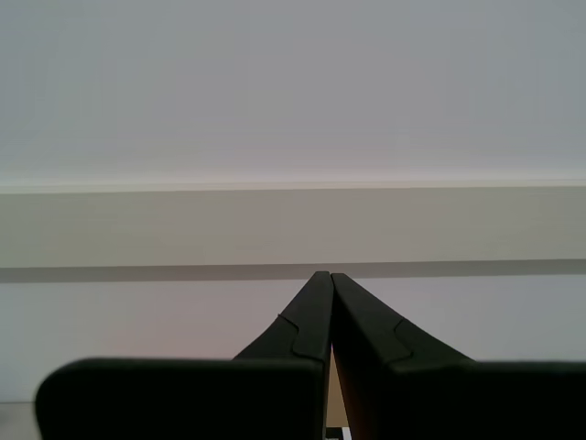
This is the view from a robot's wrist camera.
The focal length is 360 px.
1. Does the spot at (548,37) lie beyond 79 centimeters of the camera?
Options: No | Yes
No
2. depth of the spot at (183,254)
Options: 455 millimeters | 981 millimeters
455 millimeters
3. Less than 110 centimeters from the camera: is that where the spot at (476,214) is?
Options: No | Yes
Yes
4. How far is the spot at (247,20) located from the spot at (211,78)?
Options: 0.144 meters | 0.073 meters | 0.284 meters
0.073 meters
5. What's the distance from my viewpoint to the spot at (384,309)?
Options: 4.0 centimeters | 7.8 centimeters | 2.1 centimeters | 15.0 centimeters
7.8 centimeters
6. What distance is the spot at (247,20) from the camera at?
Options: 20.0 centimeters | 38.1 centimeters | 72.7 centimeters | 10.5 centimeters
38.1 centimeters
